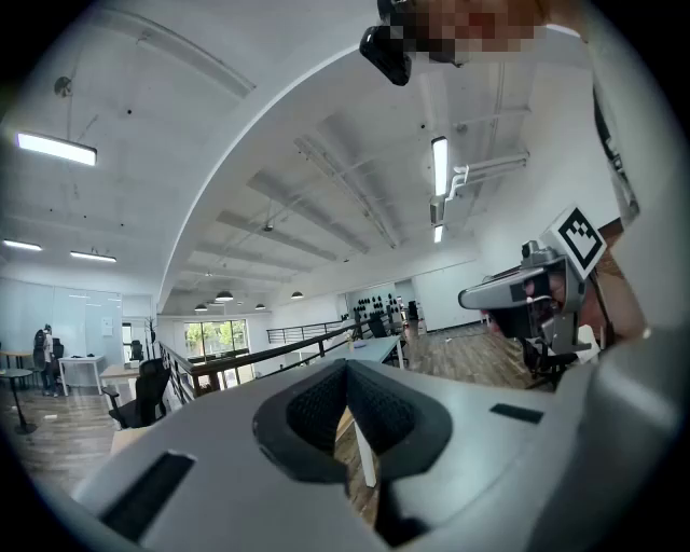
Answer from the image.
Input: depth of the spot at [384, 253]
(1) 21.2 feet (2) 34.9 feet (3) 12.9 feet (4) 57.4 feet
Output: (1) 21.2 feet
Input: depth of the spot at [445, 340]
(1) 7.0 feet (2) 1.9 feet (3) 13.2 feet (4) 3.7 feet
Output: (3) 13.2 feet
Input: depth of the spot at [234, 266]
(1) 18.2 feet (2) 6.4 feet (3) 3.8 feet (4) 10.8 feet
Output: (1) 18.2 feet
Input: depth of the spot at [398, 153]
(1) 7.5 feet (2) 16.8 feet (3) 11.2 feet
Output: (1) 7.5 feet
